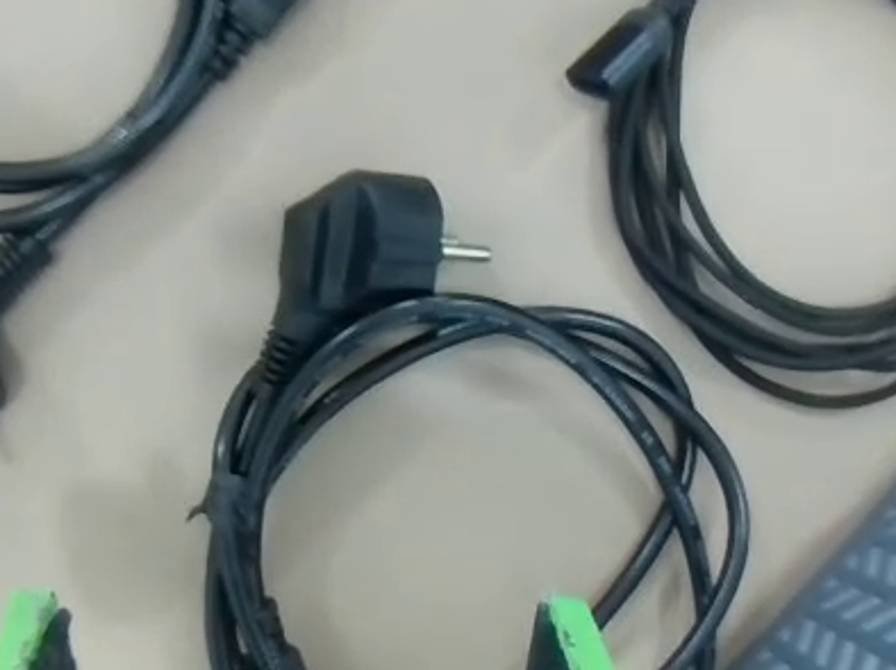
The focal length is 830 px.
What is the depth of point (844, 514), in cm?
25.9
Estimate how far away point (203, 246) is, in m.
0.229
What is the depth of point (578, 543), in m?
0.247
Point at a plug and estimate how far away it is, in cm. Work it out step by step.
Position in the image: (367, 241)
Endpoints: (308, 195), (374, 309)
Apparent size = sqrt((374 - 308)**2 + (309 - 195)**2) = 132 px
Real size ~ 3.4 cm
Distance = focal length * real size / apparent size = 830 * 3.4 / 132 = 21.4 cm
